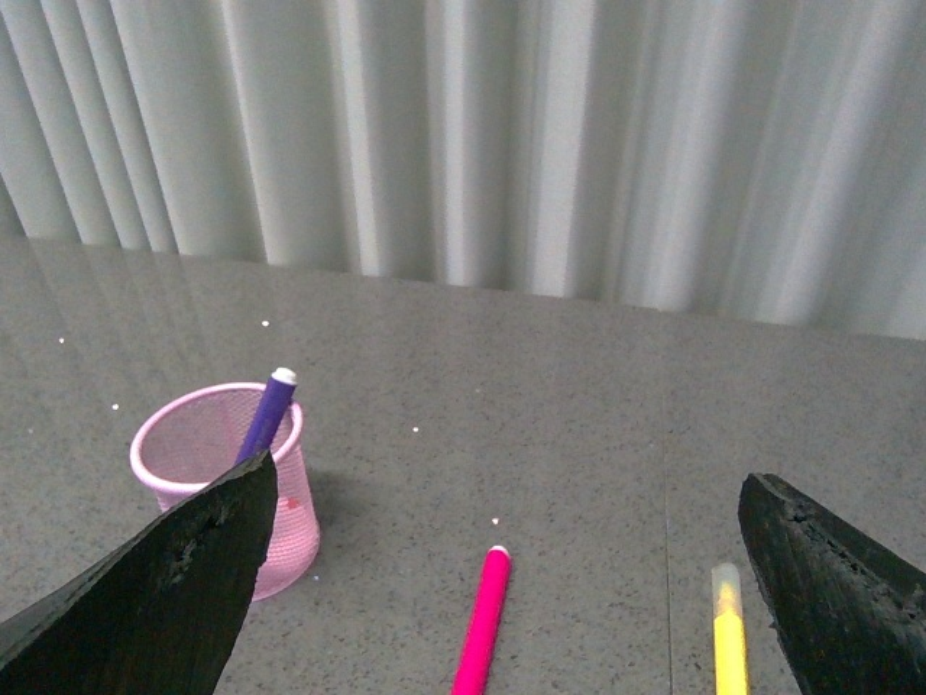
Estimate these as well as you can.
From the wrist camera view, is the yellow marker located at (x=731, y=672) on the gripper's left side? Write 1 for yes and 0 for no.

0

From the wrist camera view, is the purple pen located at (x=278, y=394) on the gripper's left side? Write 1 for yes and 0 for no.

1

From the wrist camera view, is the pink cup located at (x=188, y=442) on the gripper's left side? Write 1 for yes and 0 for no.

1

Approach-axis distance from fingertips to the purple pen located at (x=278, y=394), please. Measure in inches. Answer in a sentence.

Looking down the gripper's axis, the fingertips are behind the purple pen located at (x=278, y=394) by 7.0 in.

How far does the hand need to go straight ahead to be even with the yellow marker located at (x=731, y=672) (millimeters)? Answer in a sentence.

To be level with the yellow marker located at (x=731, y=672), the gripper must still advance 92 mm.

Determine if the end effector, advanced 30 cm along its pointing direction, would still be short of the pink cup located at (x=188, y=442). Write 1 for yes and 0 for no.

0

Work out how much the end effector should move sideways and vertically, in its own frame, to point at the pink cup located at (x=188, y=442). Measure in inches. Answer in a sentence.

In the gripper's own frame, pointing the fingers straight at the pink cup located at (x=188, y=442) calls for a shift of 6.7 in left and 5.7 in down.

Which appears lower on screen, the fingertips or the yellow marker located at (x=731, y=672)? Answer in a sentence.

The yellow marker located at (x=731, y=672) is lower in the photo.

